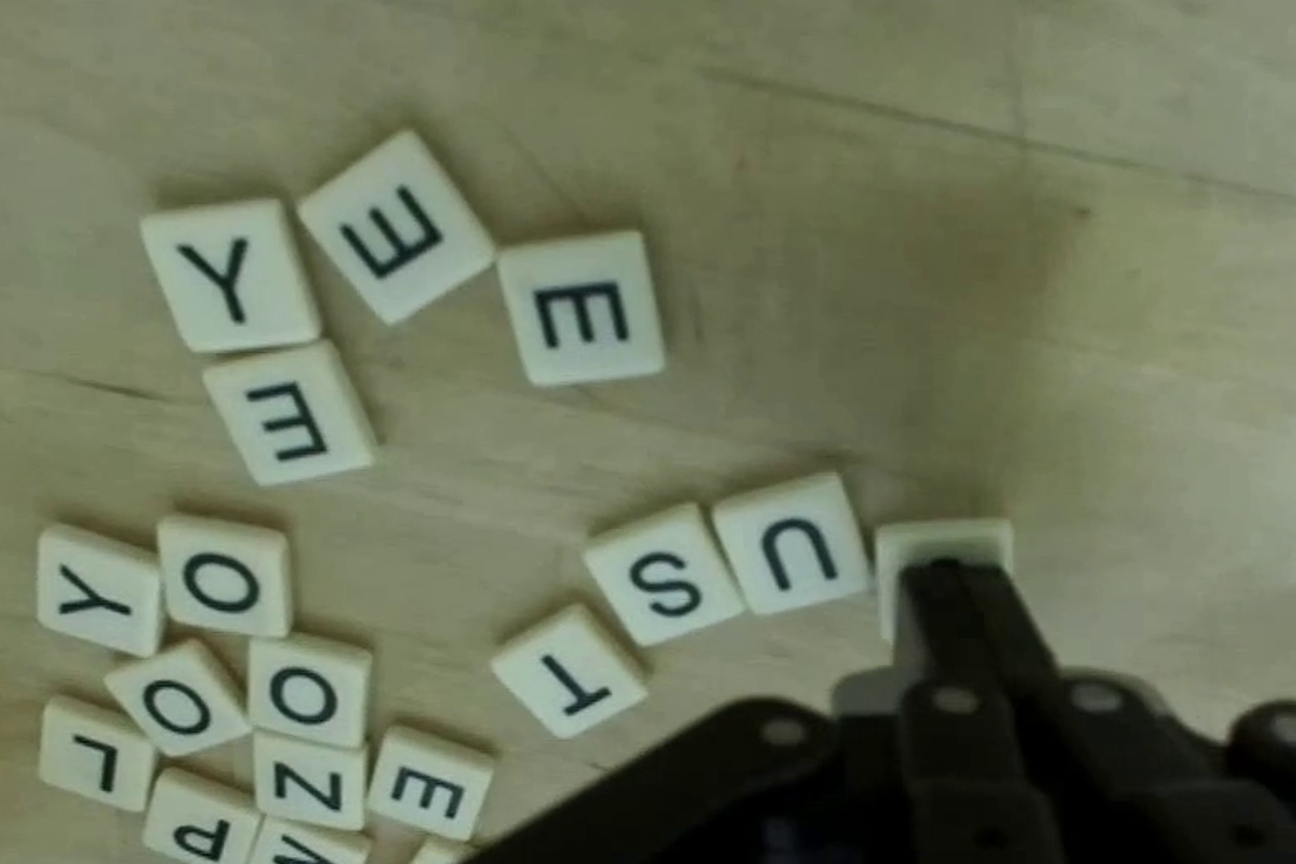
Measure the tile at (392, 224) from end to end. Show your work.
Physical span ≈ 1.9 cm
Edges: (352, 166), (443, 295)
Span in pixels = sqrt((443 - 352)^2 + (295 - 166)^2) = 158 px
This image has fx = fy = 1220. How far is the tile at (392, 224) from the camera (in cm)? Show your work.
Depth = focal length * physical span / span in pixels = 1220 * 1.9 / 158 = 14.7 cm
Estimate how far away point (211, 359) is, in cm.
16.9
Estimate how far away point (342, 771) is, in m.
0.202
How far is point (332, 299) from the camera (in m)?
0.162
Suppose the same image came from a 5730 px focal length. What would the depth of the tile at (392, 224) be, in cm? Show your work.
Depth = focal length * physical span / span in pixels = 5730 * 1.9 / 158 = 68.9 cm
